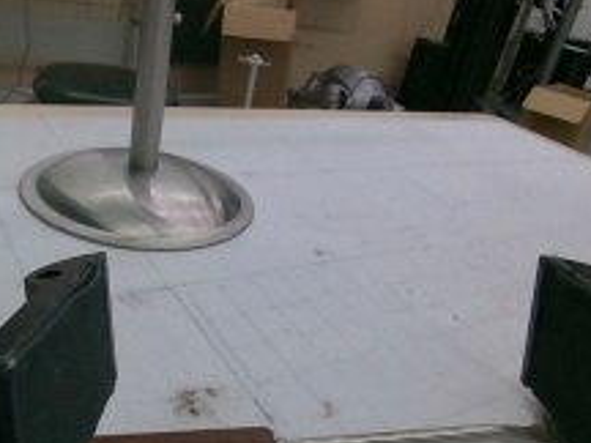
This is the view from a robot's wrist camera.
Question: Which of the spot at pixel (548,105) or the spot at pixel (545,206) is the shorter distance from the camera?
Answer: the spot at pixel (545,206)

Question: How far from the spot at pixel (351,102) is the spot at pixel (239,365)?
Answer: about 2.646 m

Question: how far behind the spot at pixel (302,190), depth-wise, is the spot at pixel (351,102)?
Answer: about 2.362 m

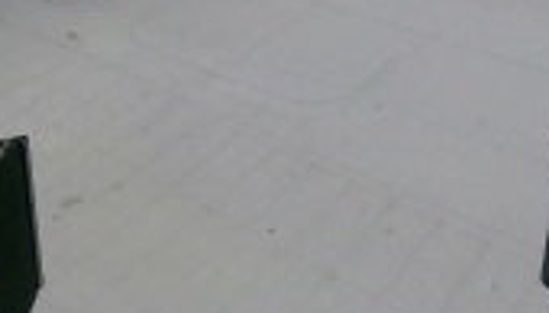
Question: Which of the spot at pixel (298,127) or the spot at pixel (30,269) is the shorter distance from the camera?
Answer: the spot at pixel (30,269)

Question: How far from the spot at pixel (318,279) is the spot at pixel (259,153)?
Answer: about 0.076 m

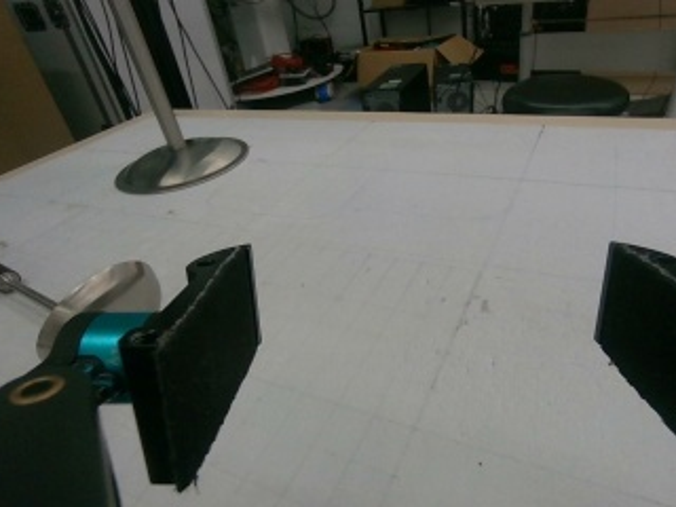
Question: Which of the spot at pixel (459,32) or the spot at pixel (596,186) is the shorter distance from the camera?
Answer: the spot at pixel (596,186)

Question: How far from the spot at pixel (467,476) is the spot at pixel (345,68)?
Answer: about 3.480 m

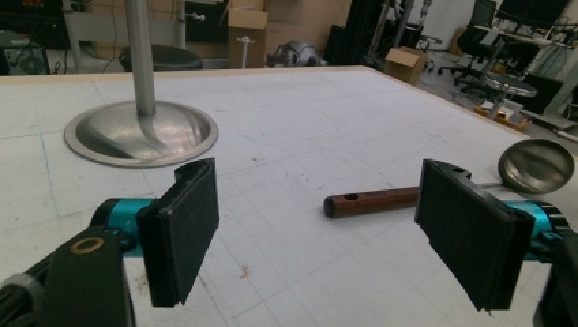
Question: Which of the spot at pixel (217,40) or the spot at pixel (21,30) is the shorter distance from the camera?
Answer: the spot at pixel (21,30)

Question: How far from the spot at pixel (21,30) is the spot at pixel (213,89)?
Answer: about 2.621 m

